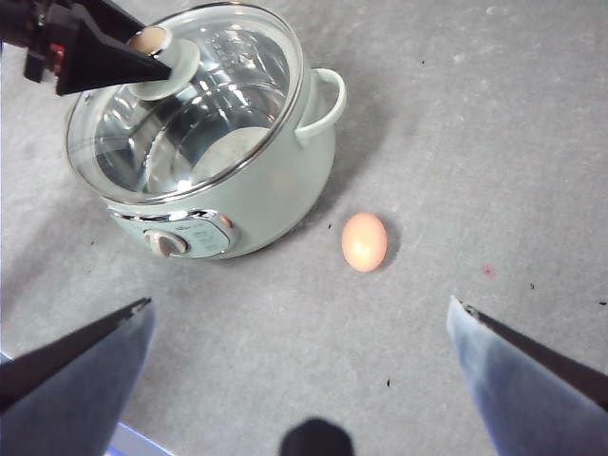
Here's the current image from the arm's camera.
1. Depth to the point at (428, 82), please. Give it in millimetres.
499 mm
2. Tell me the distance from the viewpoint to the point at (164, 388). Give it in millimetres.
418 mm
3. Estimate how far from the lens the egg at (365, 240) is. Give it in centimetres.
39 cm
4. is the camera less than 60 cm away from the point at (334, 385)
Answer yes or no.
yes
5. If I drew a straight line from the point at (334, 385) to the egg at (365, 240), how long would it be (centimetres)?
13 cm
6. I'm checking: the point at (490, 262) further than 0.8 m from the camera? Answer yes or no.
no
